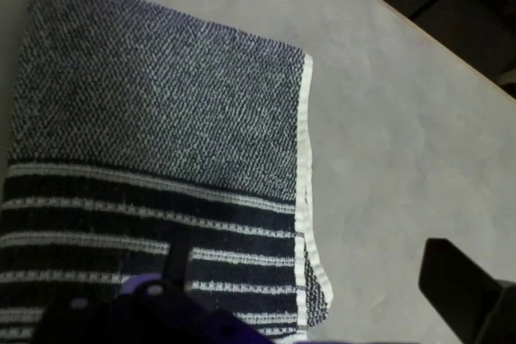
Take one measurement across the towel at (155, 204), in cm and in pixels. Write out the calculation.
Physical size ≈ 21.1 cm
Endpoints: (3, 190), (311, 219)
Size in pixels = sqrt((311 - 3)^2 + (219 - 190)^2) = 309 px
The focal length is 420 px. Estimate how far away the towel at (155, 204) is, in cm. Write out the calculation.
Distance = focal length * physical size / size in pixels = 420 * 21.1 / 309 = 28.7 cm
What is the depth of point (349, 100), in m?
0.41
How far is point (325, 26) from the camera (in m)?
0.41
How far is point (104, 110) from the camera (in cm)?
26.3
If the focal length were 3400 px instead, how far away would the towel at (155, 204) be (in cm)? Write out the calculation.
Distance = focal length * physical size / size in pixels = 3400 * 21.1 / 309 = 232.2 cm
